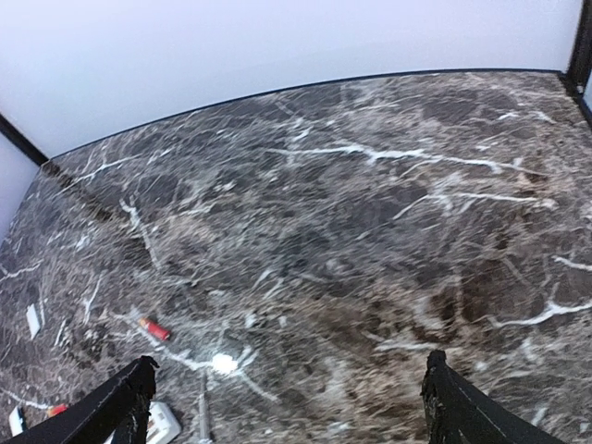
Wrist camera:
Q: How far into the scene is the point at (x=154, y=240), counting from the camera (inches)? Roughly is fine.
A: 14
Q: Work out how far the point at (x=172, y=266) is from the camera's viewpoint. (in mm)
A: 333
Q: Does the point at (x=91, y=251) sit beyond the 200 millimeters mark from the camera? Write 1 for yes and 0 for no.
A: 1
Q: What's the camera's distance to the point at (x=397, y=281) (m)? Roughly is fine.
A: 0.25
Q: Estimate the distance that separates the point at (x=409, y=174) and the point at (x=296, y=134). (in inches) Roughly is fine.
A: 6
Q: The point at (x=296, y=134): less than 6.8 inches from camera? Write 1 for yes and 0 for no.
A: 0
